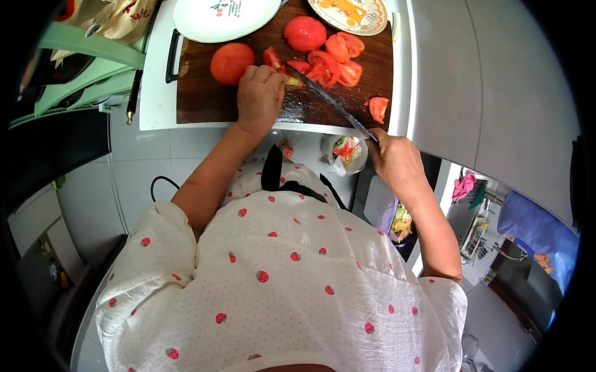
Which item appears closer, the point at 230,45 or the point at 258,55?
the point at 230,45

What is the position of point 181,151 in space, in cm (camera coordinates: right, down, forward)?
(-69.5, -20.2, 102.1)

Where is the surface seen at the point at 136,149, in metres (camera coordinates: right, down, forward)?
(-1.007, -0.220, 0.892)

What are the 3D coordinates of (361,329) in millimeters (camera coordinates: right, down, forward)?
(52, 114, 111)

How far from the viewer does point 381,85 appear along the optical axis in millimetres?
341

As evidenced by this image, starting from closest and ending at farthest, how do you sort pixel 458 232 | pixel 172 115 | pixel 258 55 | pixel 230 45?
pixel 230 45 < pixel 258 55 < pixel 172 115 < pixel 458 232

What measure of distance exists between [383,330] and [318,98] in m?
0.360

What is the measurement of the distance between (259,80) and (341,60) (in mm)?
153

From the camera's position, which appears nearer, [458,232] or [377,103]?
[377,103]

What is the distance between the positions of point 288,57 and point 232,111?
14.3 cm

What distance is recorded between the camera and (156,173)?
0.988 metres

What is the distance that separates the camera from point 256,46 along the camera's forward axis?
0.264 metres

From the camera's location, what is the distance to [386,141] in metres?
0.229

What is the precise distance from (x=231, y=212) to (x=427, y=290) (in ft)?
0.924

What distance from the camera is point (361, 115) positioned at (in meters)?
0.360

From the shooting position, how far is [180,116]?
0.960 ft

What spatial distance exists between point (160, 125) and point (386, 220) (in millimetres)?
790

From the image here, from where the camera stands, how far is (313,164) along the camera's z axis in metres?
1.247

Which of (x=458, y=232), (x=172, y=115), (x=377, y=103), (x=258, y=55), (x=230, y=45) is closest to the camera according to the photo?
(x=230, y=45)

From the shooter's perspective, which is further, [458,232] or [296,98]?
[458,232]

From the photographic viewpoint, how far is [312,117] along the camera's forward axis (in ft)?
1.154

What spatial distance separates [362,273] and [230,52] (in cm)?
33.3

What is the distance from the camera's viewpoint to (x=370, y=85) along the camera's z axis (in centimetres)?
33.6
